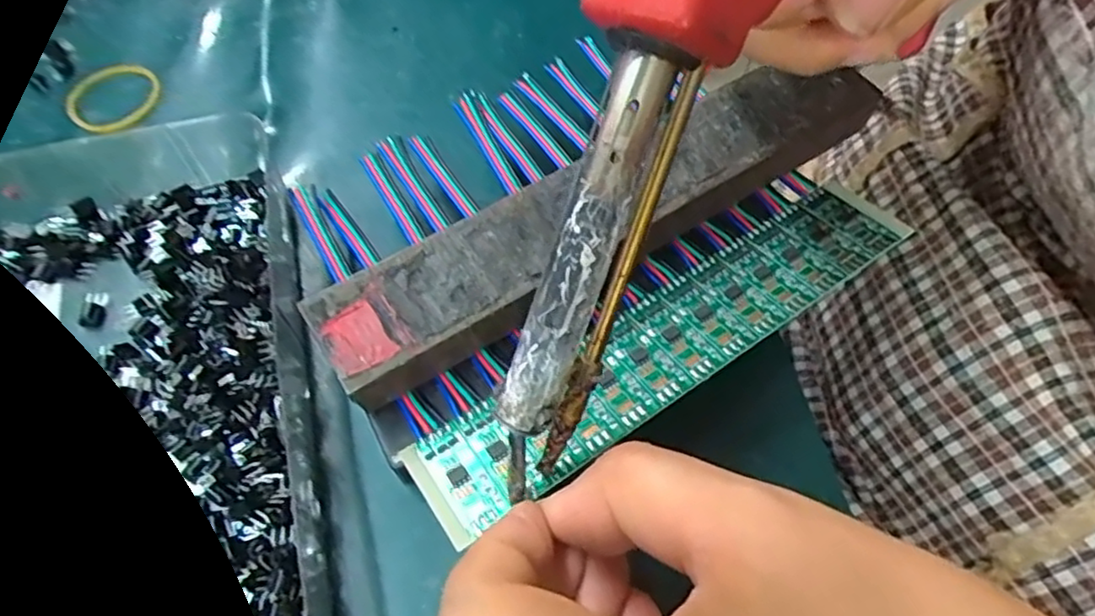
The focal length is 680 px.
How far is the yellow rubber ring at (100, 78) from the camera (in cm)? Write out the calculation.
Edges: (65, 112), (161, 84)
Real size ≈ 3.9 cm
Apparent size = √((161 - 65)² + (112 - 84)²) = 100 px
Distance from the camera = focal length · real size / apparent size = 680 · 3.9 / 100 = 26.5 cm
